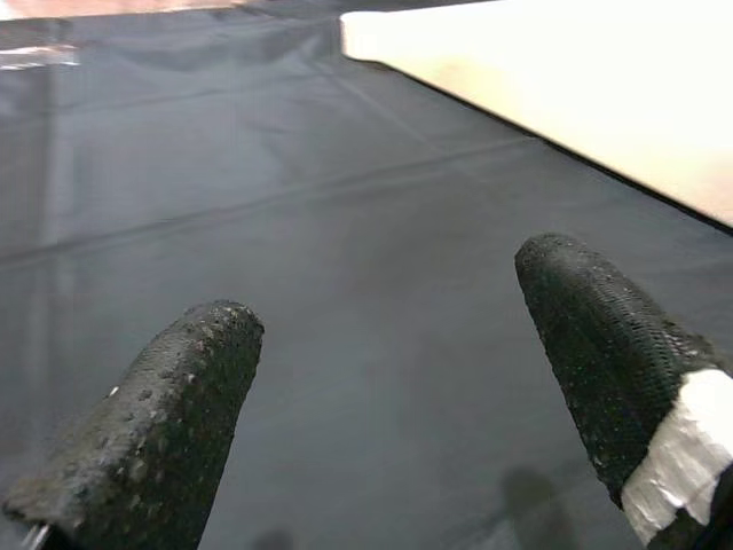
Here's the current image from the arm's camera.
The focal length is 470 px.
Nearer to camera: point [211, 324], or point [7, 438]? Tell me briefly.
It looks like point [211, 324] is nearer.
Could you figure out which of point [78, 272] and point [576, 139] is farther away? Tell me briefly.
Point [576, 139] is the farther one.
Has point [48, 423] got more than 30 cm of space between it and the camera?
No.
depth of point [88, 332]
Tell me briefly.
The depth is 22.5 cm.
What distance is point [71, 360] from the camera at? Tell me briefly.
Estimated at 21.3 cm.
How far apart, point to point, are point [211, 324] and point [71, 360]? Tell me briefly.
I'd say 17.4 cm.
